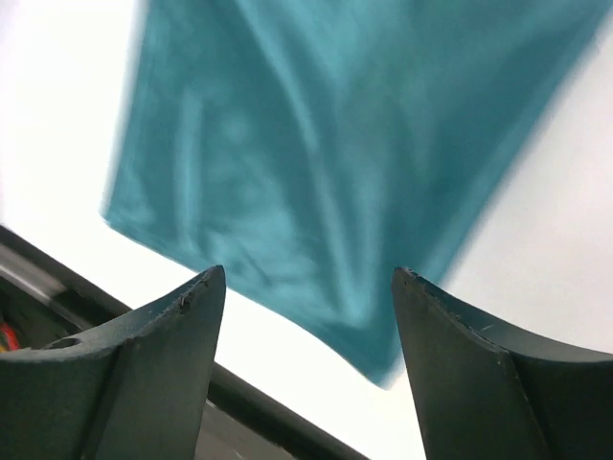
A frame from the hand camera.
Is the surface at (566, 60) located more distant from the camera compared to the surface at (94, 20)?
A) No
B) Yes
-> A
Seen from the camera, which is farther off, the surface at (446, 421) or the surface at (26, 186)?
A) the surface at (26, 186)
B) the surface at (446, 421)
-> A
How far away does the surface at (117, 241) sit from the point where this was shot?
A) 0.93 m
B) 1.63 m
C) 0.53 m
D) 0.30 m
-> D
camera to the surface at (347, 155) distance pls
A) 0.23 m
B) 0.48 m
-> A
